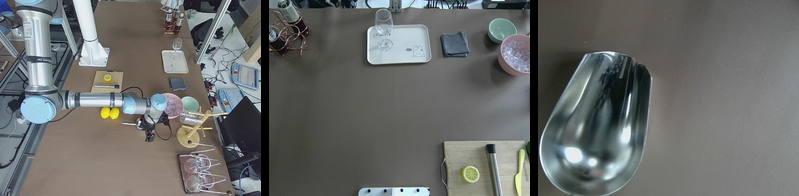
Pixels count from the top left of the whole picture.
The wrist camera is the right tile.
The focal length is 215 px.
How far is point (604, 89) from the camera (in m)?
0.23
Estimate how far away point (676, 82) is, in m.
0.25
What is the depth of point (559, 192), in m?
0.26
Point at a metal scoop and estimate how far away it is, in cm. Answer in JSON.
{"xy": [599, 135], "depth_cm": 22.9}
